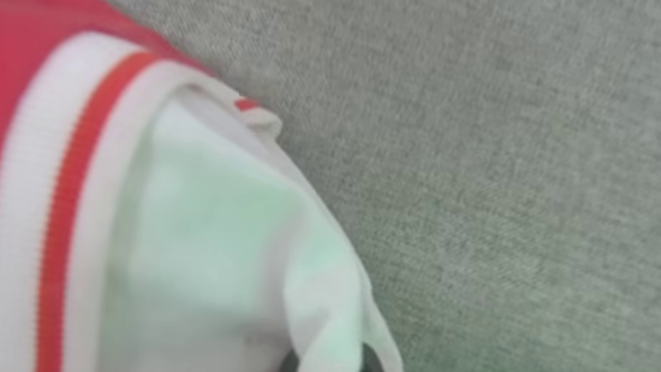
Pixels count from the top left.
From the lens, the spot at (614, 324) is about 121 mm away.
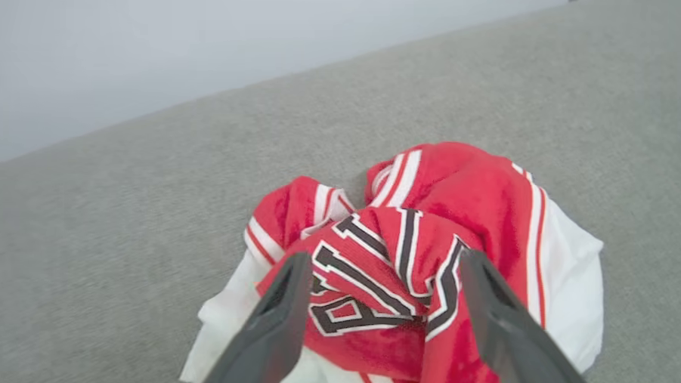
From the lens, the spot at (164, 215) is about 297 mm away.
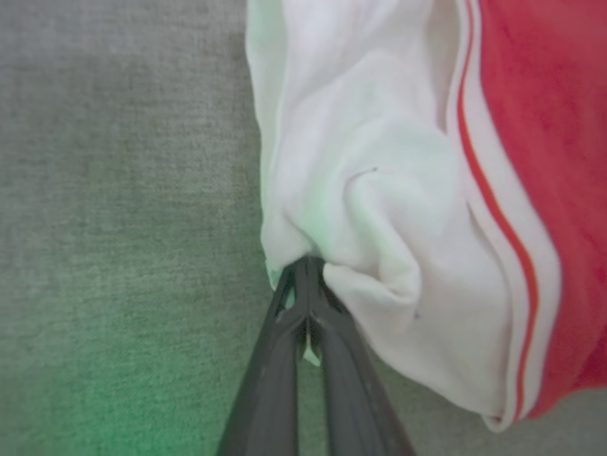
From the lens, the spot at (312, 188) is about 90 mm away.
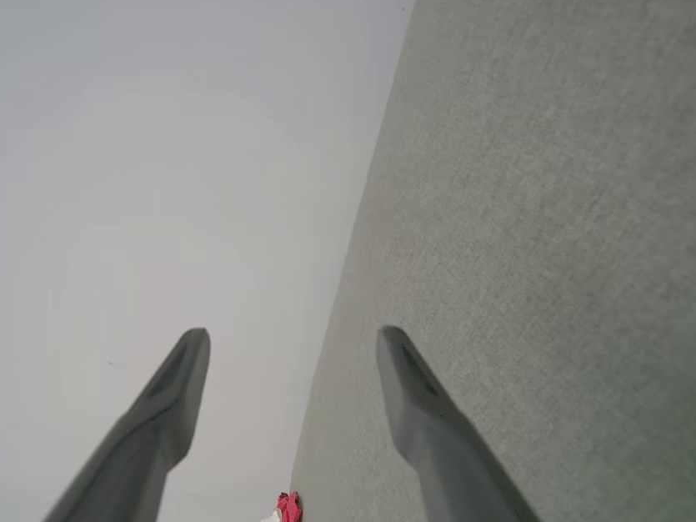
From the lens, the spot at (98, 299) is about 571 mm away.
